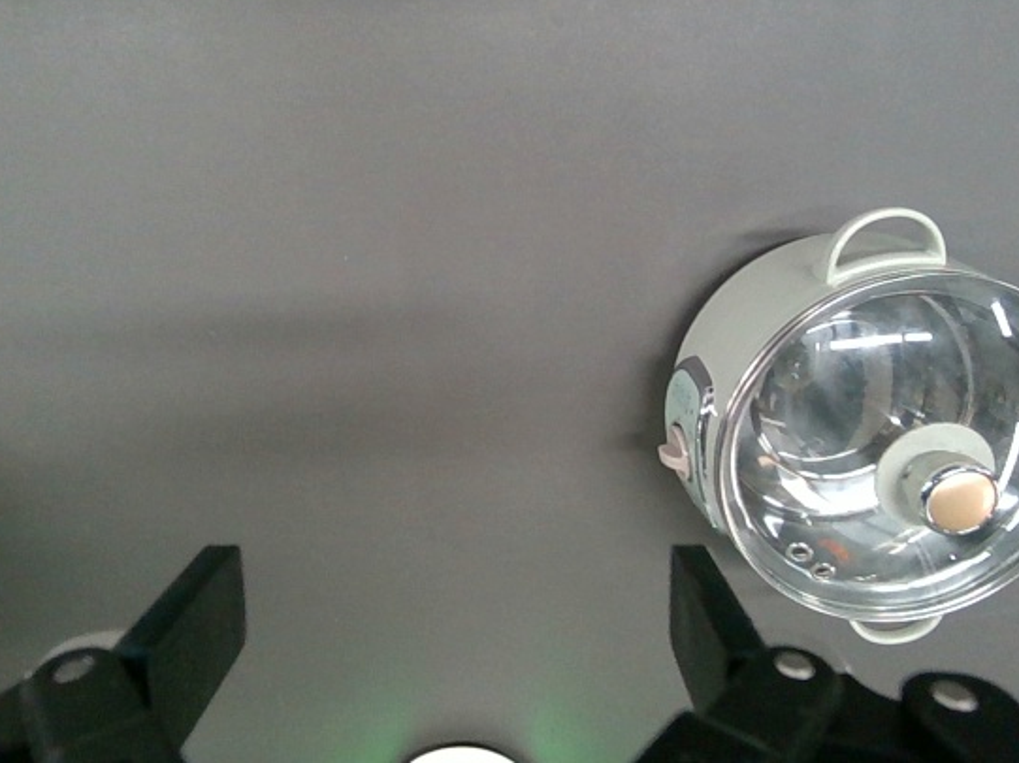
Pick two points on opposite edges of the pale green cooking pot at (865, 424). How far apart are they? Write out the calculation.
Real size ≈ 24.1 cm
Edges: (744, 559), (1017, 286)
Apparent size = √((1017 − 744)² + (559 − 286)²) = 386 px
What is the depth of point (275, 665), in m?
0.660
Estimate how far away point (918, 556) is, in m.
0.460
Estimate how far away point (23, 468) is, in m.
0.607
